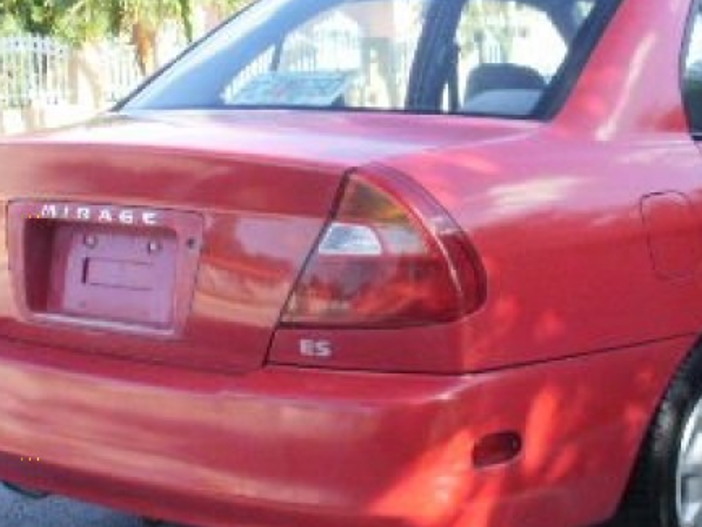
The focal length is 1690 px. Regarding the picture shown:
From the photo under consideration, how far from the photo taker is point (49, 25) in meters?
27.2

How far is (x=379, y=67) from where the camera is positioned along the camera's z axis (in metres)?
4.30

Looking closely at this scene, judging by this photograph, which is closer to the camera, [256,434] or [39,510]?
[256,434]

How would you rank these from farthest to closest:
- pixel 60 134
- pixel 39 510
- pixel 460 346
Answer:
pixel 39 510 > pixel 60 134 > pixel 460 346

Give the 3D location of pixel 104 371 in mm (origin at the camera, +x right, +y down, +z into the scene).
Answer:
(-530, 233, 3739)

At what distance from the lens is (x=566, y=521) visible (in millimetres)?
3666

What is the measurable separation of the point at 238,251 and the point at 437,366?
49 centimetres

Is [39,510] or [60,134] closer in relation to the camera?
[60,134]

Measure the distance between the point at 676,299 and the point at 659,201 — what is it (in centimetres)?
23

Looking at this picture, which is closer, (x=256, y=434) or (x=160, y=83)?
(x=256, y=434)

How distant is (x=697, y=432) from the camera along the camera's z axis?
397cm

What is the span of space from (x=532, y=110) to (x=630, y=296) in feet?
1.63

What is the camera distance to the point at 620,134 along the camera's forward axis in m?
3.88

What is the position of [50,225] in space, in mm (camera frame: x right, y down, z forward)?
(-677, -86, 3942)

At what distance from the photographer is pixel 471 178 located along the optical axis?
3511mm

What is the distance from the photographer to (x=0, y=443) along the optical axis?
156 inches

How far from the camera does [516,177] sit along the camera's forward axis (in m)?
3.59

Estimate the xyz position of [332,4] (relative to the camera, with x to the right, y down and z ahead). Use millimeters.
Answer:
(-50, -725, 4764)

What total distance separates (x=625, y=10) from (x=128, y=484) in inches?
64.3

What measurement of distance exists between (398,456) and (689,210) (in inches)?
40.2

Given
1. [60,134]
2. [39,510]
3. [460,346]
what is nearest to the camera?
[460,346]

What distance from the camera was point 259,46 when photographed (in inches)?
186

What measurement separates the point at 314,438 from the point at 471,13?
1.38 metres
